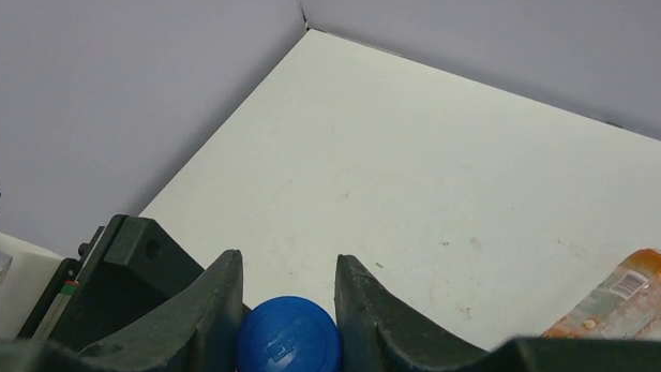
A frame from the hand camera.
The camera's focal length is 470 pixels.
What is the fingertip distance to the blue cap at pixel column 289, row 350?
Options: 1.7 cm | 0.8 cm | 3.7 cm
3.7 cm
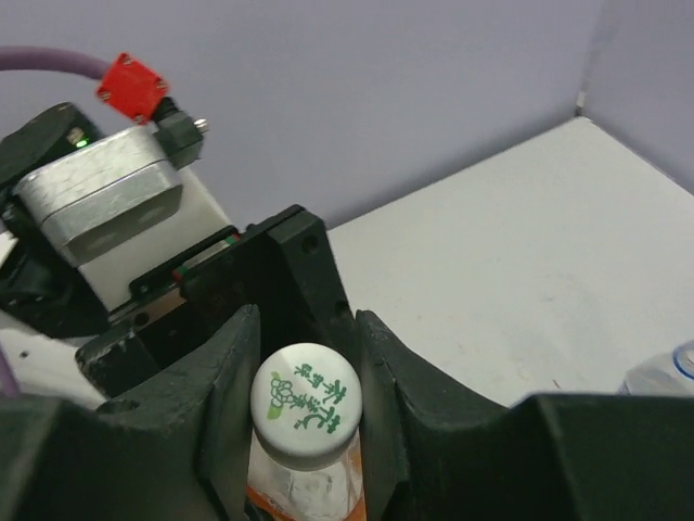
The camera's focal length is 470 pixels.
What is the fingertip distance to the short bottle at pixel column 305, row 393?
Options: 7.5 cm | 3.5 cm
3.5 cm
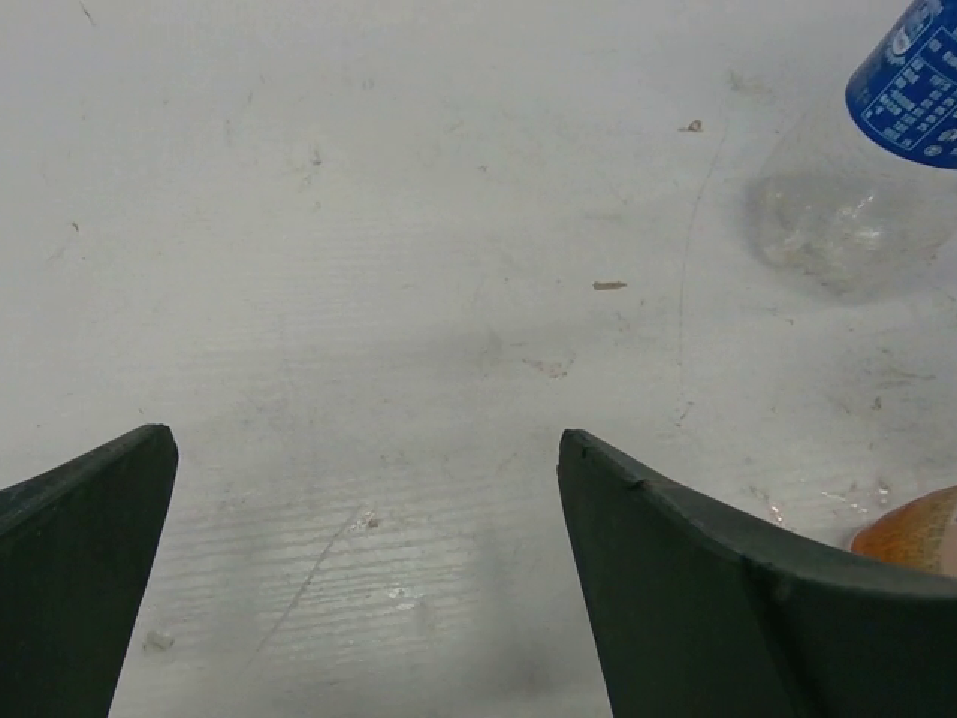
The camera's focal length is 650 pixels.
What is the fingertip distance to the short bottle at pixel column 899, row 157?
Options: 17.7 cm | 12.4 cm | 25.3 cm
17.7 cm
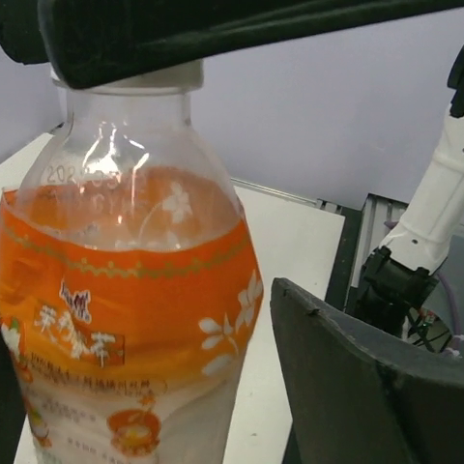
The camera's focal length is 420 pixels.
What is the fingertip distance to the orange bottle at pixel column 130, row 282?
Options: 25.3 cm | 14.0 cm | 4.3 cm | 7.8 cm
7.8 cm
